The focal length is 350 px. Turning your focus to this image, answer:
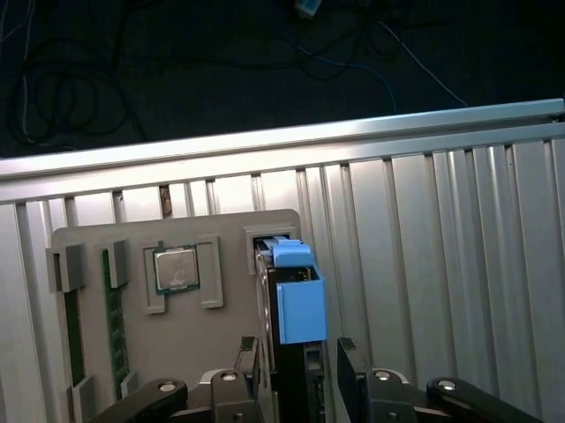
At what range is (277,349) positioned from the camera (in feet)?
0.501

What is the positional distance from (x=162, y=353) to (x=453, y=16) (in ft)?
4.722

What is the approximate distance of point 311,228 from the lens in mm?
314

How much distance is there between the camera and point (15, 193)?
29.1 centimetres

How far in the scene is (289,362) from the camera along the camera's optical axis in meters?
0.153

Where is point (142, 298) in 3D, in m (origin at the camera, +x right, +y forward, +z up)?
(-0.114, 0.283, -0.067)

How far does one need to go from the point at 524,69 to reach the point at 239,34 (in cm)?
104.2

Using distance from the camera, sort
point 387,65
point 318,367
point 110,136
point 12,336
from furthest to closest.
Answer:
1. point 387,65
2. point 110,136
3. point 12,336
4. point 318,367

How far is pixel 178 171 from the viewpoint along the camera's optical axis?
30.4 centimetres

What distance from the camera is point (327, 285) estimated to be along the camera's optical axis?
0.315 m

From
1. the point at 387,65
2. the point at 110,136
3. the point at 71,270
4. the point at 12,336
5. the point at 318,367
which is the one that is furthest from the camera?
the point at 387,65

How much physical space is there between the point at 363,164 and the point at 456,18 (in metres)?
1.255

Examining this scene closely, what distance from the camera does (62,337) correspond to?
11.14 inches

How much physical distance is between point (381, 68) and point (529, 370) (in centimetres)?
110.8

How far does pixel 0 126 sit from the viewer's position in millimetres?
1105

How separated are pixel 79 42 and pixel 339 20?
0.861 m

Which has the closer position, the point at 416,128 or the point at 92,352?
the point at 92,352

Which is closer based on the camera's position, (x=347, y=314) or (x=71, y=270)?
(x=71, y=270)

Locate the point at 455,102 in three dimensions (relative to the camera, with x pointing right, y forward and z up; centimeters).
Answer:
(62.0, 124.4, 40.9)

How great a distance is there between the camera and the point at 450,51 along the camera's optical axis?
123.5 cm

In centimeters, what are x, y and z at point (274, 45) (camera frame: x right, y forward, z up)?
(-2.9, 116.8, 57.6)

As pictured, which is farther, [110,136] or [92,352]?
[110,136]

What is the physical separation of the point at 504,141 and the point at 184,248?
310 mm
